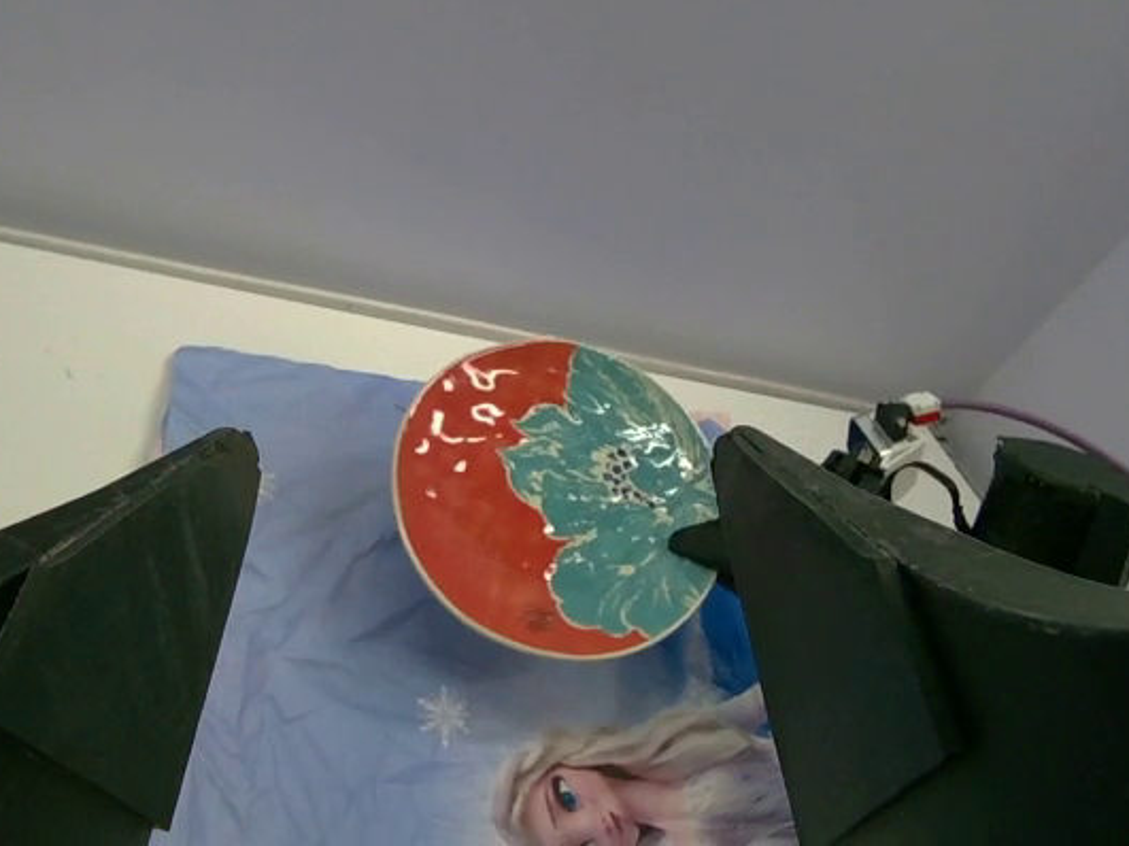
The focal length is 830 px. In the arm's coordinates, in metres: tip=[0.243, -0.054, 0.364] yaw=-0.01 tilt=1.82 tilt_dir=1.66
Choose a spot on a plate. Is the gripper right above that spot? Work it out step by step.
Plate: at (547, 464)
Going straight down, the gripper lands: below the image
Offset right in the image ~ 0.116 m
Offset up in the image ~ 0.268 m
Image right, in the arm's axes = (cos(yaw), sin(yaw)) = (cos(-0.01), sin(-0.01)) = (1.000, -0.010)
Image up, in the arm's axes = (-sin(yaw), cos(yaw)) = (0.010, 1.000)
Move = offset right * image right + offset up * image up = 0.116 * (1.000, -0.010) + 0.268 * (0.010, 1.000) = (0.119, 0.267) m
New position = tip + move = (0.243, -0.054) + (0.119, 0.267) = (0.362, 0.213) m
Length of the move = sqrt(0.119**2 + 0.267**2) = 0.292 m
Lined up (within 0.02 m)? 0.292 >= 0.02, so no
